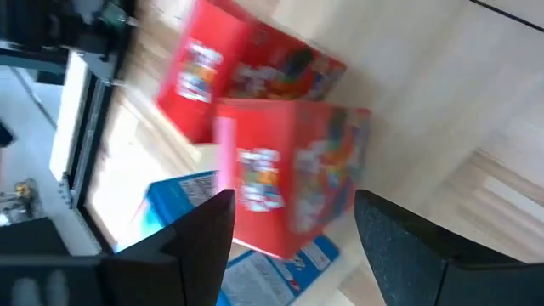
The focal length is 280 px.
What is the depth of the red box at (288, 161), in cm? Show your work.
Actual size ≈ 7.0 cm
Edge pixels: (279, 256), (294, 101)
Size in pixels = √((294 − 279)² + (256 − 101)²) = 156 px
Depth = focal length × actual size ÷ size in pixels = 280 × 7.0 ÷ 156 = 12.6 cm
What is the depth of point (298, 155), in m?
0.122
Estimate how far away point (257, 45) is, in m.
0.129
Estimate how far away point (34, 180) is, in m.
3.306
